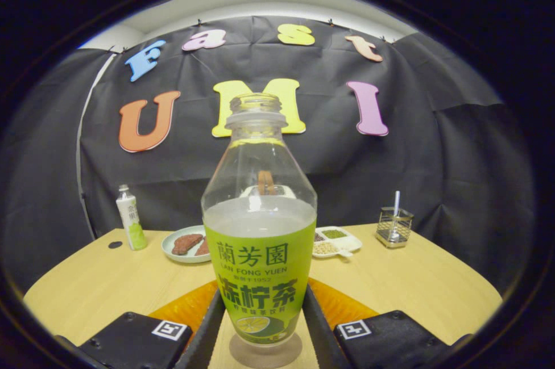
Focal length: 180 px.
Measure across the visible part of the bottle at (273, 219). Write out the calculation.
Actual span ≈ 5.6 cm
Endpoints: (203, 217), (315, 221)
Span in the image = √((315 − 203)² + (221 − 217)²) = 112 px
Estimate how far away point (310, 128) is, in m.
0.58
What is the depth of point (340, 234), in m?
0.49
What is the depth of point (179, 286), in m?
0.30
